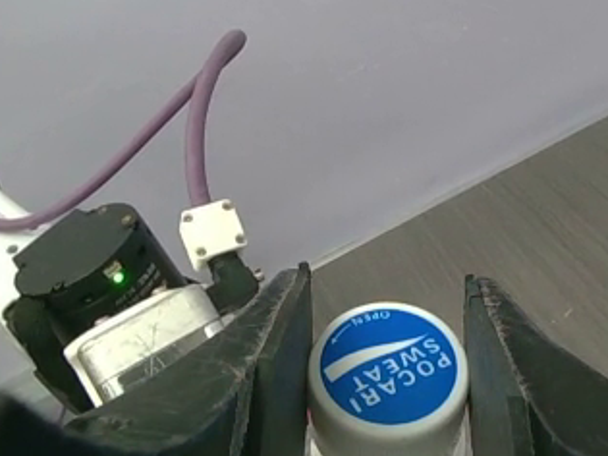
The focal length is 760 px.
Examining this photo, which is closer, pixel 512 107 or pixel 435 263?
pixel 435 263

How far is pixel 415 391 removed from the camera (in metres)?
0.129

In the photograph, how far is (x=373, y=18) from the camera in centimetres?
83.7

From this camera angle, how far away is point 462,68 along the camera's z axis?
35.35 inches

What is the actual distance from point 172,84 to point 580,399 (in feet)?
2.561

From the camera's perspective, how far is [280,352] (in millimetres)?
106

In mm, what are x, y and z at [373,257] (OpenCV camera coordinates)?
(82, 35, 880)

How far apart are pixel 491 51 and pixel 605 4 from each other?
163 mm

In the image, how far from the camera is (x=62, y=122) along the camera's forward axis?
818 mm

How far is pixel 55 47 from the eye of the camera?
0.776m

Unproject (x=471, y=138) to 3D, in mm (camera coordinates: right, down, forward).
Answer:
(217, -116, 955)

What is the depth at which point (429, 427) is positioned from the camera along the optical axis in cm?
12.6

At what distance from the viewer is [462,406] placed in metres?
0.131

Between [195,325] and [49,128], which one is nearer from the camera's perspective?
[195,325]

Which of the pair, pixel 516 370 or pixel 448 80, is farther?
pixel 448 80

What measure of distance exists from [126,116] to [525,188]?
454mm

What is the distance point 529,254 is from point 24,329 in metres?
0.543

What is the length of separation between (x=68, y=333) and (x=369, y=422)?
0.729 ft

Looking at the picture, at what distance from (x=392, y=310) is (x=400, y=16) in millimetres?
753

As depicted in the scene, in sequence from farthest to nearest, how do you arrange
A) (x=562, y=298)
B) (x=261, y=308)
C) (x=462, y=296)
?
(x=462, y=296) → (x=562, y=298) → (x=261, y=308)

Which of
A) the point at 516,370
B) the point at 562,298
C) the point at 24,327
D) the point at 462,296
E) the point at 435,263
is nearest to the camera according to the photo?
the point at 516,370

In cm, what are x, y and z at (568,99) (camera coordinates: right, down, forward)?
(35.0, -17.0, 96.2)

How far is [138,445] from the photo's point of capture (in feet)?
0.209
